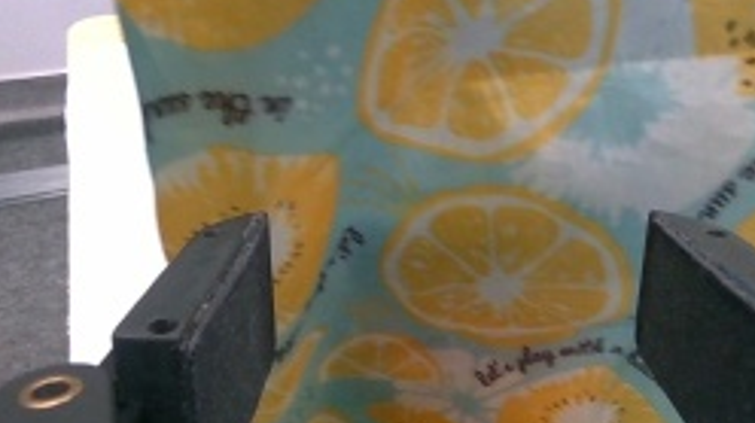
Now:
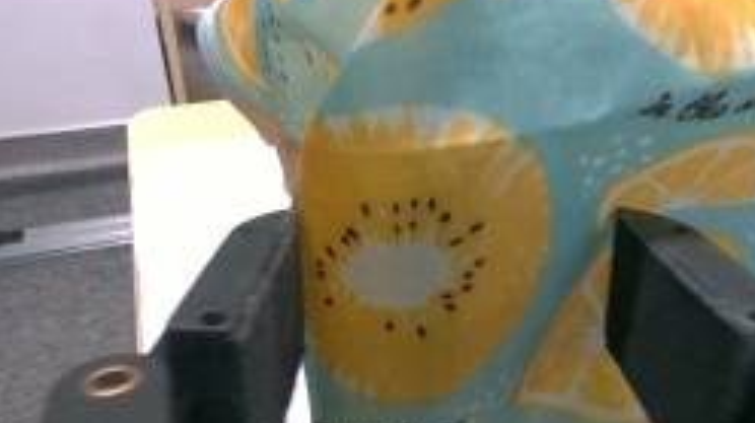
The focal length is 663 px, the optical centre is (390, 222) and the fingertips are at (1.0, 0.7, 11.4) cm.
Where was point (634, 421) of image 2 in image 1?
[504, 150]
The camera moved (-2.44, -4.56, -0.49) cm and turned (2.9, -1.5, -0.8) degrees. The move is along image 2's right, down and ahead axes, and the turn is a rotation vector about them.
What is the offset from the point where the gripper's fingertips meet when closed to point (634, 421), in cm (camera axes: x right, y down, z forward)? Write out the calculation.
Match in image 1: (504, 150)
Lens distortion: small
With the camera's turn undone = (504, 150) rotated by (-2.9, 1.5, 0.8) degrees = (522, 185)
Disparity in y = 185 - 421 = -236 px
Pixels from centre = 185 - 222 = -37 px
Depth = (focal length * move down - pixels from centre * move ahead) / disparity = (663 * (-4.56) - (-37) * (-0.49)) / (-236) = (-3023.28 - 18.13) / (-236) = -3041.41 / (-236) = 12.9 cm
Right of the camera = (x - centre x) * depth / focal length = (634 - 390) * 12.9 / 663 = 4.7 cm
Down from the camera = (y - centre y) * depth / focal length = (421 - 222) * 12.9 / 663 = 3.9 cm
Offset = (right, down, depth) - fingertips = (4.7, 3.9, 12.9) - (1.0, 0.7, 11.4) = (3.7, 3.2, 1.5) cm
Between the fingers? no
